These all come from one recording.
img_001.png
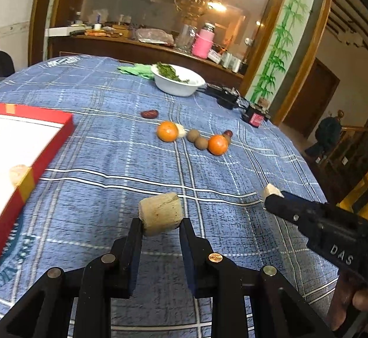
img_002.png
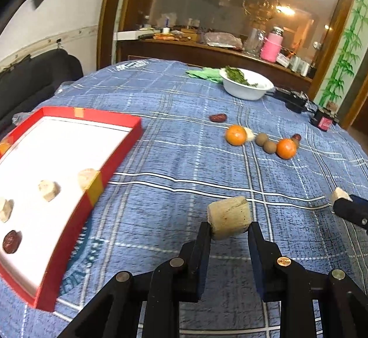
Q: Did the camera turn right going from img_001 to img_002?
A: no
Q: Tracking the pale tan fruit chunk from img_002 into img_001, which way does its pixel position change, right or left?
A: left
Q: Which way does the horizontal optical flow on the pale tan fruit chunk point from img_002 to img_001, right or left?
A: left
